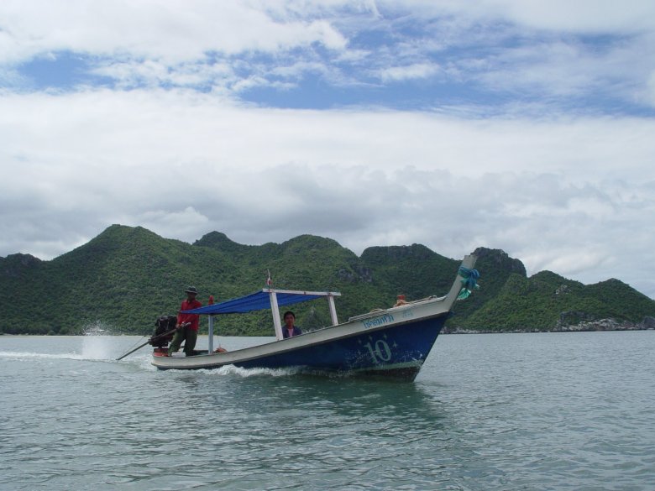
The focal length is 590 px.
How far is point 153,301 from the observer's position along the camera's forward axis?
3083 inches

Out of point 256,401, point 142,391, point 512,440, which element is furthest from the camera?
point 142,391

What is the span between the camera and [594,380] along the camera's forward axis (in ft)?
66.5

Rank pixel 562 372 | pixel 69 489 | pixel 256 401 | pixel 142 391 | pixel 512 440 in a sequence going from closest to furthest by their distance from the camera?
pixel 69 489 < pixel 512 440 < pixel 256 401 < pixel 142 391 < pixel 562 372

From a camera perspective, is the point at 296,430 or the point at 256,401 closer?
the point at 296,430

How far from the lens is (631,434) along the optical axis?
10460mm

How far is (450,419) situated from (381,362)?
18.1ft

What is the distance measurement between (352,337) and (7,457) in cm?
990

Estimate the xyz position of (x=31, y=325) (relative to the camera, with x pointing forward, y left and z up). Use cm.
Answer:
(7730, 3871, -1046)

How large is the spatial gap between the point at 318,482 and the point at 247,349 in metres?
12.4

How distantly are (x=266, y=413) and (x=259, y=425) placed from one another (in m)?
1.29

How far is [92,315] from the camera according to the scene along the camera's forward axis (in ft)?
255

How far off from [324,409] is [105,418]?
460cm

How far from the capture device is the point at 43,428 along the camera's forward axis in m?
11.2

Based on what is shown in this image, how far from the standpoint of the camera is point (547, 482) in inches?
293

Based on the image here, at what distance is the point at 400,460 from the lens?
847 cm

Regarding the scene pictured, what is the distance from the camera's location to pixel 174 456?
347 inches

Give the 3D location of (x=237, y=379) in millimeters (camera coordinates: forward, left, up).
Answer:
(18898, 2889, -4307)

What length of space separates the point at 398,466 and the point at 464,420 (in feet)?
12.7

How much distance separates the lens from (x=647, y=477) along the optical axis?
7686 mm

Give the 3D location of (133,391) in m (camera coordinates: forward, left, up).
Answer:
(17.00, 5.57, -4.21)

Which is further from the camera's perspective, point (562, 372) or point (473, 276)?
point (562, 372)

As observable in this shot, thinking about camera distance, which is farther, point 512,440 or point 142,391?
point 142,391
